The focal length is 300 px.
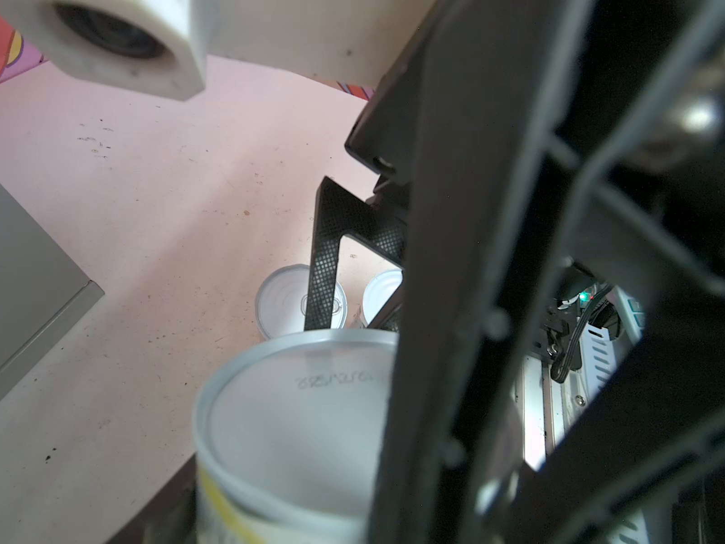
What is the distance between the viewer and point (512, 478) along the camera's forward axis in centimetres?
6.5

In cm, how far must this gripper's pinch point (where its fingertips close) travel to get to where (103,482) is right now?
23.5

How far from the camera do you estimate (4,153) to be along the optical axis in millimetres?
333

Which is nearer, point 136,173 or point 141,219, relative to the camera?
point 141,219

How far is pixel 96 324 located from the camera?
0.264 metres

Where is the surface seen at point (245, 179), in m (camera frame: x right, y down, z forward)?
(-0.151, -0.111, 0.386)

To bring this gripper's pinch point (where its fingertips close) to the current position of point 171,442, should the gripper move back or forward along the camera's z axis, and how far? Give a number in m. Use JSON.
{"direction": "forward", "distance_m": 0.139}

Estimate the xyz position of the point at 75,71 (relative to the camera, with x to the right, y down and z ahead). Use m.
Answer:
(-0.061, -0.039, 0.062)

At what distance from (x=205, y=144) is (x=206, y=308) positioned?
232 mm

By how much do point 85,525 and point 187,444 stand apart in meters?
0.069

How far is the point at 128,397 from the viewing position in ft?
0.794

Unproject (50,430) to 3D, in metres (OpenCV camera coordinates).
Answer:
(-0.232, 0.110, 0.221)

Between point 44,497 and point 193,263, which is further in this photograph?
point 193,263

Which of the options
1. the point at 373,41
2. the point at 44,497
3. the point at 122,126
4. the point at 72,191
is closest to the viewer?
the point at 373,41

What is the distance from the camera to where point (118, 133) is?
0.382 metres

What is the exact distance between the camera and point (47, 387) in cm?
23.4

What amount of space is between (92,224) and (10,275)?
0.430 feet

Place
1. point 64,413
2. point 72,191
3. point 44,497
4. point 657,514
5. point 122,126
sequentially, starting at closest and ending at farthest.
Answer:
point 44,497 < point 64,413 < point 657,514 < point 72,191 < point 122,126

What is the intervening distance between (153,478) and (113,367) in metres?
0.091

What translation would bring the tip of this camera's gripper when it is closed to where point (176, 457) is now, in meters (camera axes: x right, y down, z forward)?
(-0.139, 0.082, 0.135)

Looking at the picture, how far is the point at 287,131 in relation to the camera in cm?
45.3

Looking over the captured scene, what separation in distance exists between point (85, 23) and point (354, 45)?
0.055 meters

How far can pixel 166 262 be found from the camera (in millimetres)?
307

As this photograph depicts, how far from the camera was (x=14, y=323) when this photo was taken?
21.4 centimetres

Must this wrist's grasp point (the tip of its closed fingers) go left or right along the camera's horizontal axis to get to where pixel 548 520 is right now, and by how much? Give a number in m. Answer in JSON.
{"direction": "right", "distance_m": 0.031}

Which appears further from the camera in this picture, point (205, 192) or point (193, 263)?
point (205, 192)

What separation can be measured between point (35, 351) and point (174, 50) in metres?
0.301
